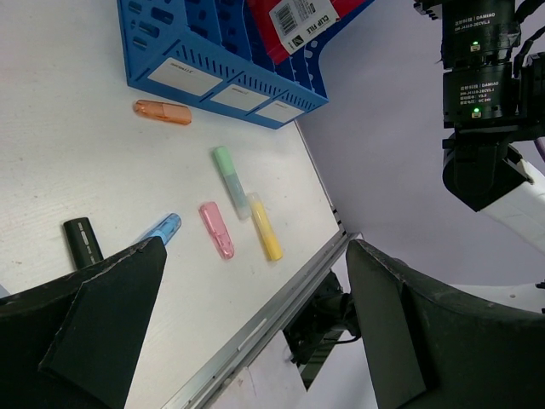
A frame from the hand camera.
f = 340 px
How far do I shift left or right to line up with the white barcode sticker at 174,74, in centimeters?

left: 11.4 centimeters

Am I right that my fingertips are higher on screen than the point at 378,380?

yes

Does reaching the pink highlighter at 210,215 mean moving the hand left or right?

left

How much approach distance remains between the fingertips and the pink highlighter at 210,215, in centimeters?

20.7 centimeters

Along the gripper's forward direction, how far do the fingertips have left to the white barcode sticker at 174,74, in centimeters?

31.9 centimeters

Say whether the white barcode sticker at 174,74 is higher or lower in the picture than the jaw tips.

higher

